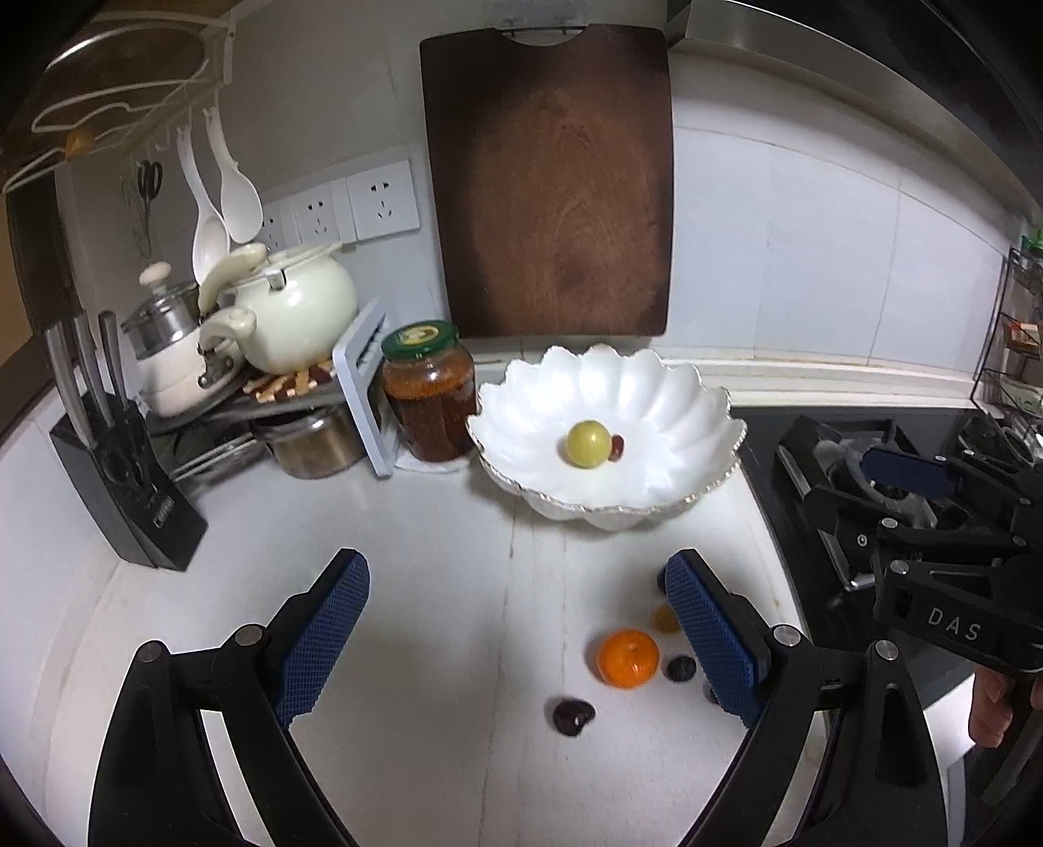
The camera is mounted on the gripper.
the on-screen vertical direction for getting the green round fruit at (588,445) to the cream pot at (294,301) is up
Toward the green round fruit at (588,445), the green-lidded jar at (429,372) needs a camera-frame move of 16 cm to the right, 7 cm down and 1 cm forward.
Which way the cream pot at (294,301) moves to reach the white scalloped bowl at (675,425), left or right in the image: right.
